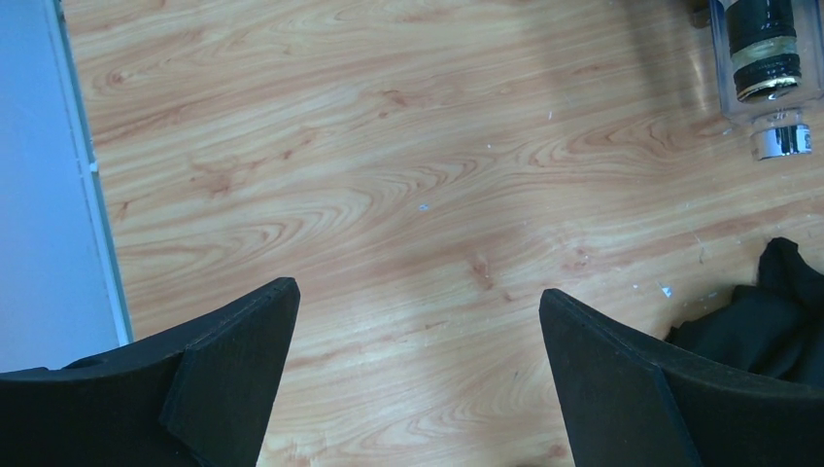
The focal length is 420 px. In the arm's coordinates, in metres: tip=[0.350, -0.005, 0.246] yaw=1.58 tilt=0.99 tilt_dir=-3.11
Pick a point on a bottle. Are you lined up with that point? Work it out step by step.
Bottle: at (768, 43)
Spot straight below the gripper: (427, 288)
Offset right in the picture ~ 0.187 m
Offset up in the picture ~ 0.138 m
Picture right, in the arm's axes = (cos(yaw), sin(yaw)) = (cos(1.58), sin(1.58)) = (-0.009, 1.000)
Picture up, in the arm's axes = (-sin(yaw), cos(yaw)) = (-1.000, -0.009)
Move = offset right * picture right + offset up * picture up = 0.187 * (-0.009, 1.000) + 0.138 * (-1.000, -0.009) = (-0.140, 0.186) m
Goal = tip + move = (0.350, -0.005) + (-0.140, 0.186) = (0.210, 0.181) m
Length of the move = sqrt((-0.140)**2 + 0.186**2) = 0.233 m
Lined up (within 0.02 m)? 0.233 >= 0.02, so no
